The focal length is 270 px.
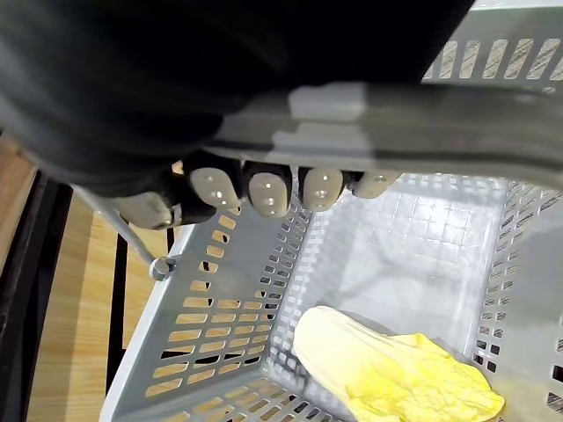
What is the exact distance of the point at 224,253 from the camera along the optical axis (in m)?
0.250

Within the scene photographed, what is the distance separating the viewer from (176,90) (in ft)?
0.165

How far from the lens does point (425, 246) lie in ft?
0.998

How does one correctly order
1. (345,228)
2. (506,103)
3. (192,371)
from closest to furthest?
(506,103) → (192,371) → (345,228)

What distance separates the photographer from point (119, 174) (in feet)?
0.199

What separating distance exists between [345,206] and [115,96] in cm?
33.7

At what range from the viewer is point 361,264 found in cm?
32.8

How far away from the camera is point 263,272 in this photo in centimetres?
30.9

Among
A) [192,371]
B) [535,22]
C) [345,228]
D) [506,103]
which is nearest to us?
[506,103]

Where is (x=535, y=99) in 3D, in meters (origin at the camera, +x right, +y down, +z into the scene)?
(0.046, -0.022, 0.046)

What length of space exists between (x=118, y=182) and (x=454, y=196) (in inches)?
13.55

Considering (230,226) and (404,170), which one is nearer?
(404,170)

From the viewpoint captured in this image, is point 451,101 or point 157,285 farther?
point 157,285

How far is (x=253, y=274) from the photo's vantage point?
0.967ft

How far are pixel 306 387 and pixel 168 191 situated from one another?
0.978ft

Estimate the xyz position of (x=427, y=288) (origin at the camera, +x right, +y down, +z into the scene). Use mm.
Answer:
(167, 73, 289)

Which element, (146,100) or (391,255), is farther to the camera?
(391,255)

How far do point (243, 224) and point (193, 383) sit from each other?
0.499ft

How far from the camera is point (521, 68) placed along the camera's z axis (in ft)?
0.570

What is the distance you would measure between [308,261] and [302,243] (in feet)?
0.086

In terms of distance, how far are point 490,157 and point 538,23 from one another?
174 mm

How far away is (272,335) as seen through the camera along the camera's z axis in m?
0.341

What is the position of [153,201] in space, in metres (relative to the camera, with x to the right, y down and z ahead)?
(-0.038, -0.006, 0.082)
